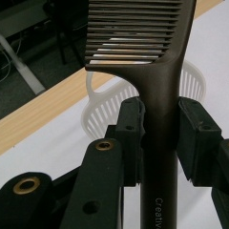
**Question:** Compute the depth of the spot at (193, 28) in camera coordinates. Answer in inches. Leave out the unit.
**Answer:** 16.8

**Question:** I want the one farther from the camera, the comb @ (159, 96) or the spot at (38, 129).
**Answer:** spot at (38, 129)

**Question:** For the spot at (99, 115) and the spot at (55, 71), which is farther from the camera?
**Answer:** spot at (55, 71)

**Question:** Tell me the distance from the viewpoint to the spot at (171, 9). Answer in inches. Leave out the unit.
**Answer:** 3.4

**Question:** i need the depth for the spot at (191, 110)
Answer in inches. Leave out the unit.
**Answer:** 3.4

**Question:** What's the camera depth reading for the spot at (162, 87)? Answer in inches. Leave out the unit.
**Answer:** 3.4

